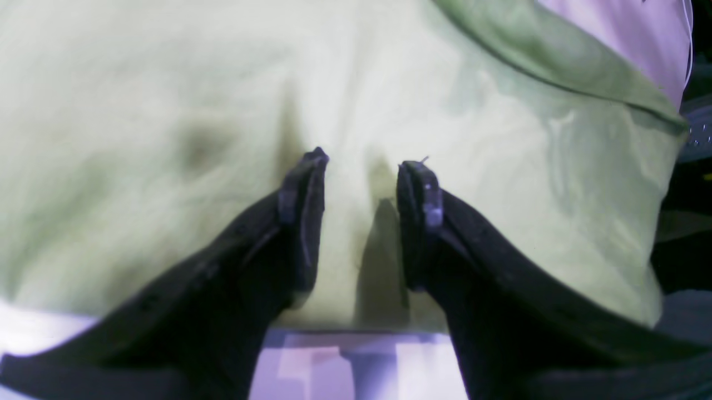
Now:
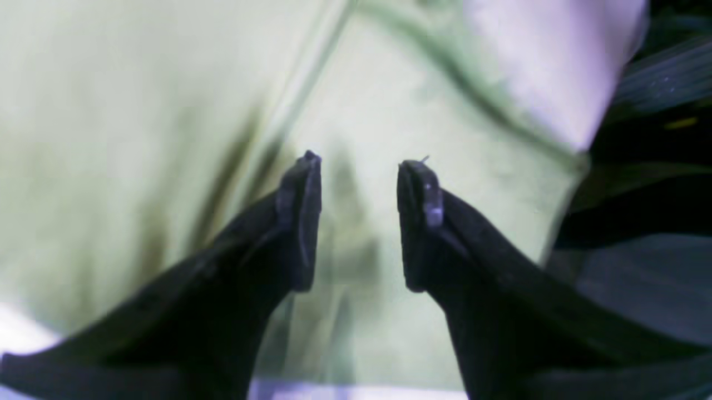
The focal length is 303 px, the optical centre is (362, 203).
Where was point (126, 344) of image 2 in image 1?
on the gripper
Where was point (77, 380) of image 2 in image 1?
on the gripper
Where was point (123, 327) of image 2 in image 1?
on the gripper
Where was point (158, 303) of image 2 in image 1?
on the gripper
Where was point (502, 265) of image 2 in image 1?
on the gripper
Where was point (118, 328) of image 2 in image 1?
on the gripper
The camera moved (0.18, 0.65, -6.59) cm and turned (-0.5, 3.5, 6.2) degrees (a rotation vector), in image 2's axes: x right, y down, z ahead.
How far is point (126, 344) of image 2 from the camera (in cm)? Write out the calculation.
Match in image 1: it moves with the camera, so can't triangulate
Depth by eye ~ 4.8 cm
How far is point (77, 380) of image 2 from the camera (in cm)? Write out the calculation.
Match in image 1: it moves with the camera, so can't triangulate
Depth by eye ~ 4.1 cm
